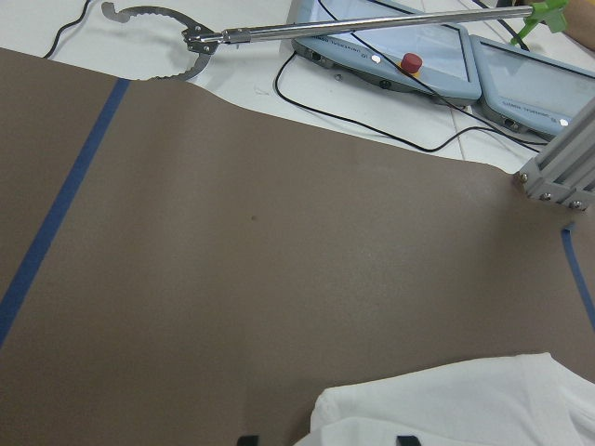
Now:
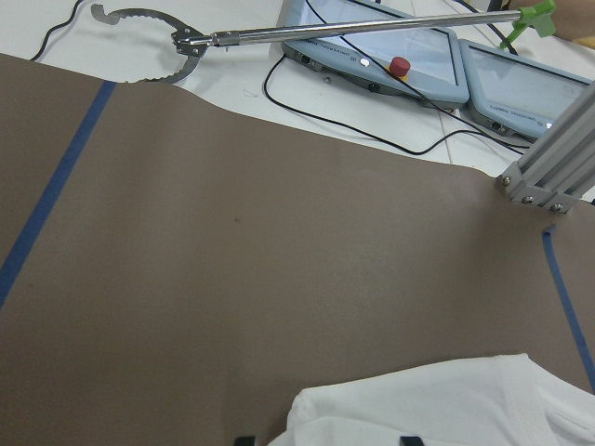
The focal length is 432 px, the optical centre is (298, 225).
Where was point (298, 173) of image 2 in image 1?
[314, 170]
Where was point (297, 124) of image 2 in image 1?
[309, 121]
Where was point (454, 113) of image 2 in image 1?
[466, 110]
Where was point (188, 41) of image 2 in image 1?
[199, 38]
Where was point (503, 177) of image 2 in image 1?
[520, 174]
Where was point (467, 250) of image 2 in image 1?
[486, 248]
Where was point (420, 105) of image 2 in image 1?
[432, 102]
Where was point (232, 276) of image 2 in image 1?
[251, 274]
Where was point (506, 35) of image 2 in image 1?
[517, 31]
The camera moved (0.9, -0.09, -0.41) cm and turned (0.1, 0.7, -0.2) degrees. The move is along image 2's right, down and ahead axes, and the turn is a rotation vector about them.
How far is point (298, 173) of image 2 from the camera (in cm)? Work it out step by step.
In image 1: (314, 170)
Lens distortion: small
Without the rotation = (314, 170) rotated by (-0.1, -0.7, 0.2) degrees = (309, 171)
Disparity in x = 309 - 298 = 11 px
Pixels from centre = 309 - 298 = 11 px
Depth = (focal length · move right - pixels from centre · move ahead) / disparity = (432 · 0.9 - 11 · (-0.41)) / 11 = (388.8 - (-4.51)) / 11 = 393.31 / 11 = 35.8 cm
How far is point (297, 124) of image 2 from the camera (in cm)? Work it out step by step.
In image 1: (309, 121)
Lens distortion: small
Without the rotation = (309, 121) rotated by (-0.1, -0.7, 0.2) degrees = (304, 122)
Disparity in x = 304 - 297 = 7 px, too small to triangulate
Estimated depth ≈ 55.5 cm
